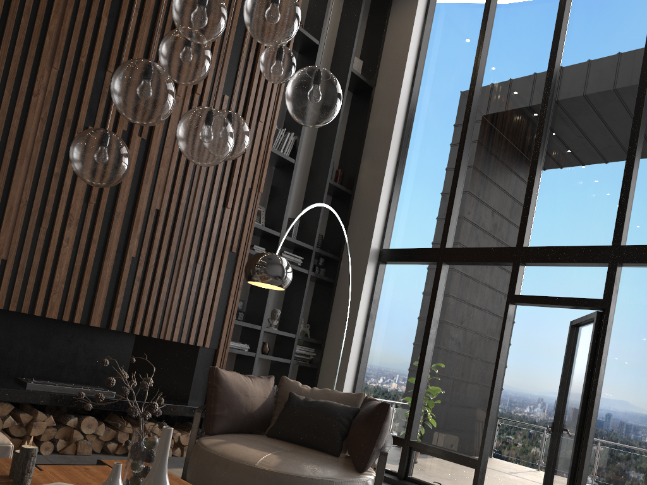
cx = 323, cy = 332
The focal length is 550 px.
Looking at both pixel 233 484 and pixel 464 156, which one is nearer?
pixel 233 484

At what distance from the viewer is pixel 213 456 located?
3.56 meters

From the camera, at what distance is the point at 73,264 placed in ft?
14.2

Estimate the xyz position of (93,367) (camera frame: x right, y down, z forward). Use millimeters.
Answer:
(-2061, 312, 4963)

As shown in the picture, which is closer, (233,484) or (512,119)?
(233,484)

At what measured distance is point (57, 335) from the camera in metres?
4.72

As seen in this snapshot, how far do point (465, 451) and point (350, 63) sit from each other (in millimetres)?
4539

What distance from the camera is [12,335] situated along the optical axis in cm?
448

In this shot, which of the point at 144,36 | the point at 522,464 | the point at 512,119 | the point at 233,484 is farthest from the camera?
the point at 522,464

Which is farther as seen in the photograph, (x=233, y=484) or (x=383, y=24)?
(x=383, y=24)

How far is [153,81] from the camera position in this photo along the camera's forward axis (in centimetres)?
202

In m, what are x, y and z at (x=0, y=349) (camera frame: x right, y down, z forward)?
(-2.58, 0.14, 4.42)

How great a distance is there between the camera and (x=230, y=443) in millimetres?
3801

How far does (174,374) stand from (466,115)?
4079 mm

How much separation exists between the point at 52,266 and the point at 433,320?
3.61 m

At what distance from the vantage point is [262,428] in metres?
4.50

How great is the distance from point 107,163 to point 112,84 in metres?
0.31

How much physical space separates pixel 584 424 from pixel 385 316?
246 cm

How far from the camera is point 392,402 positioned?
609cm

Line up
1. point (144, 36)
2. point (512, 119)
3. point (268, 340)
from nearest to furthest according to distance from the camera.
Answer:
point (144, 36) < point (512, 119) < point (268, 340)

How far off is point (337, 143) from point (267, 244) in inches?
70.6

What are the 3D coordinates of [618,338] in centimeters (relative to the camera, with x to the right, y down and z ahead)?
(246, 5, 461)

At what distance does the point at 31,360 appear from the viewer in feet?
15.1
